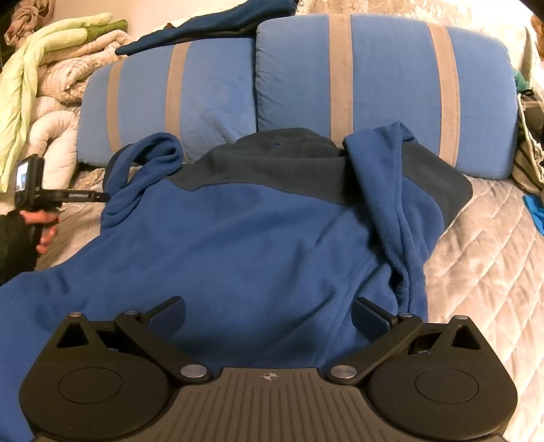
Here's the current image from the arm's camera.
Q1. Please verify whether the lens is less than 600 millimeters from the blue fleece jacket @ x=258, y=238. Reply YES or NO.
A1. YES

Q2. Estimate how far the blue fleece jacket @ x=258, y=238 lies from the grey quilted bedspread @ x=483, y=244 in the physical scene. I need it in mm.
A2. 311 millimeters

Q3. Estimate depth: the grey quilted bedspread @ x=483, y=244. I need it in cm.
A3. 26.0 centimeters

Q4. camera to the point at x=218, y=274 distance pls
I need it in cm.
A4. 27.4 centimeters

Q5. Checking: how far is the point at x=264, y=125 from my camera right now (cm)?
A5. 49.7 centimeters

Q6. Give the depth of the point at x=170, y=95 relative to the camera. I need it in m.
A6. 0.494 meters

